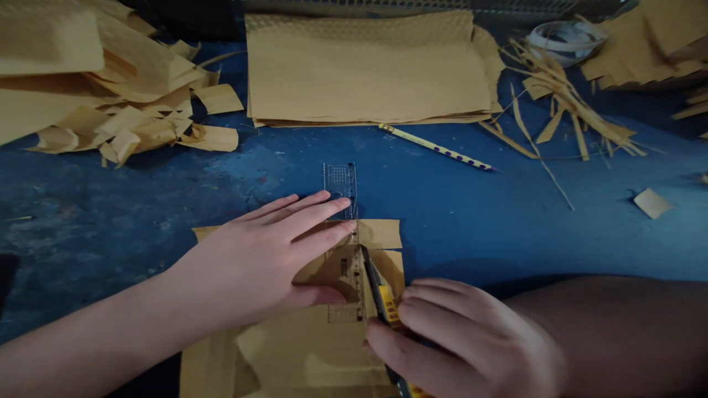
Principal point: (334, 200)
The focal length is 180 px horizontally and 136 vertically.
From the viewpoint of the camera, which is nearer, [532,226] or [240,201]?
[240,201]

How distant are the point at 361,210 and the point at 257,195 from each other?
0.110 meters

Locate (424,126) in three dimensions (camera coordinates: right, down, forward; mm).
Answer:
(110, -120, 215)

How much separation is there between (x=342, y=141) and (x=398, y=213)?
12.3 cm

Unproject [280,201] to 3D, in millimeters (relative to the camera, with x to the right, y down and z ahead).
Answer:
(-52, 1, 171)

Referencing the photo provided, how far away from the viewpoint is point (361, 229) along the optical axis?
18.3 centimetres

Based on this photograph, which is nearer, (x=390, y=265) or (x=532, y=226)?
(x=390, y=265)

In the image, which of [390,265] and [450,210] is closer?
[390,265]

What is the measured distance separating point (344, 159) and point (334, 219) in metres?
0.088

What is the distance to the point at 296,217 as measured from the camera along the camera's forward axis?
0.451ft

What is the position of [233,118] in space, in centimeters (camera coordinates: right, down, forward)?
(-11.4, -12.3, 19.8)

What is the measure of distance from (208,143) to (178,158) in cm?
3.7

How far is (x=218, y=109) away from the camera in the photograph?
0.195m

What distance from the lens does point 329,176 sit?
0.191 metres

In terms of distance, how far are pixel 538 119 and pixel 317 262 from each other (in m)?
0.369

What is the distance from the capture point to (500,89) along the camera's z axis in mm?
240

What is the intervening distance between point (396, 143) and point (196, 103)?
0.233 meters

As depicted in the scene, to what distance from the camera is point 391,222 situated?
0.178 m

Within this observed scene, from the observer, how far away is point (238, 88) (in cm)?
20.8

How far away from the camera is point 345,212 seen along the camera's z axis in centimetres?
18.3

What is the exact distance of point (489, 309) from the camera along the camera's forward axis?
106mm
